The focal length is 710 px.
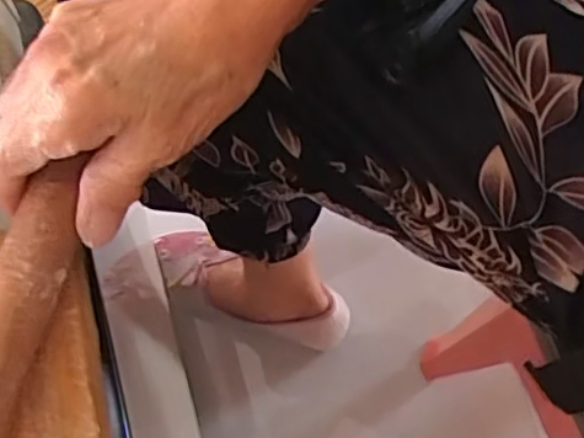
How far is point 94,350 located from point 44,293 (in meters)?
0.03

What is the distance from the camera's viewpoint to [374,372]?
745mm

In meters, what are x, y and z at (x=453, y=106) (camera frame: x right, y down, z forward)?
(0.082, -0.057, 0.357)

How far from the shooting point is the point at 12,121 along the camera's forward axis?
26.9 centimetres

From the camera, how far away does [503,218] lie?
368 millimetres

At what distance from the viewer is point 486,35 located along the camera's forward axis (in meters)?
0.34

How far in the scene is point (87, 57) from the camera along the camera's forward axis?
0.26 metres

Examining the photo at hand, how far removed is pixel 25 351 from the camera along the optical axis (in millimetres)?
275

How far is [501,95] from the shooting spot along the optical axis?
0.35 m

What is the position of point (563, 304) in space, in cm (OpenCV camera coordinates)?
(14.1, 4.4, 36.0)

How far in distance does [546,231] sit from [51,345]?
0.788 feet

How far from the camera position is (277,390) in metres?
0.73

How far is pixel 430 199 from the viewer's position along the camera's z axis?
0.36 meters

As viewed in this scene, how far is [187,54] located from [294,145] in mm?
109

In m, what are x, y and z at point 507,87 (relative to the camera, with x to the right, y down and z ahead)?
(0.108, -0.065, 0.348)

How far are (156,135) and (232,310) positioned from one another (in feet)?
1.60
